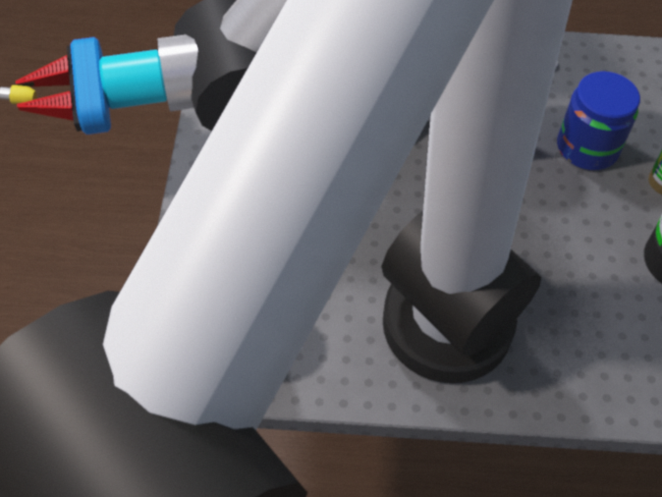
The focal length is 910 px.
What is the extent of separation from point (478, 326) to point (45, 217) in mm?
1427

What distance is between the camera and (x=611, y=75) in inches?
41.75

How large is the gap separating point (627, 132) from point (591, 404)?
326mm

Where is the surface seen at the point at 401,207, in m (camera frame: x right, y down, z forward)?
(0.082, -0.048, 1.071)

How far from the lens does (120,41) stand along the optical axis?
2344 mm

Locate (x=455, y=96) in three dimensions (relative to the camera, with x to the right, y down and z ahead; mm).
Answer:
(84, -103, 617)

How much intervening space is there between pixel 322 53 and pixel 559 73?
2.922 feet

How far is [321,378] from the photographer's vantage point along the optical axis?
0.949 m

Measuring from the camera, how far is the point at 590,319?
0.995 metres

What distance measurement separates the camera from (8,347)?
378mm

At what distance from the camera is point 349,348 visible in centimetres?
96.9

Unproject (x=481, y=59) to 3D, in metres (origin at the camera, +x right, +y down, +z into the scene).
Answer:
(0.095, -0.119, 0.571)

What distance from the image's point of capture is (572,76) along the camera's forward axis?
3.922ft

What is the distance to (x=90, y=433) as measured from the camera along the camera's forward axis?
35.8 centimetres

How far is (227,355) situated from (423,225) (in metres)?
0.469

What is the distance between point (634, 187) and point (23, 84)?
0.708 m

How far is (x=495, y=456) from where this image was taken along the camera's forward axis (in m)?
1.762
